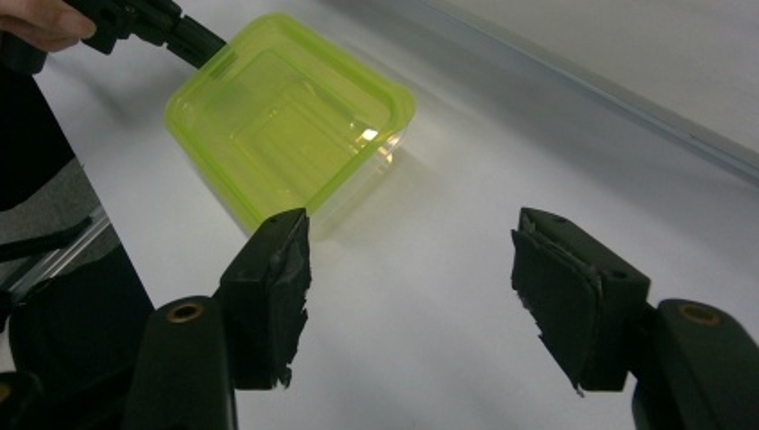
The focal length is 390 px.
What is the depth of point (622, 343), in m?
0.071
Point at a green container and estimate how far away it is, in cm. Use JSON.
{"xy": [283, 115], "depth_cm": 28.5}
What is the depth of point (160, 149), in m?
0.318
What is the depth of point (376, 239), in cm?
23.6
